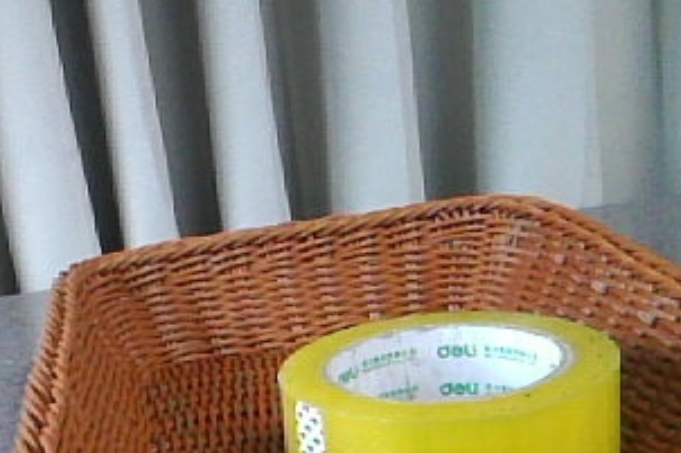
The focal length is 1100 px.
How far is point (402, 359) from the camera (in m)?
0.402
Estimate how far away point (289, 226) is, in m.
0.549
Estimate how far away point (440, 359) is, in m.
0.403
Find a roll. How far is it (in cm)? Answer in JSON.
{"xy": [427, 415], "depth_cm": 32.4}
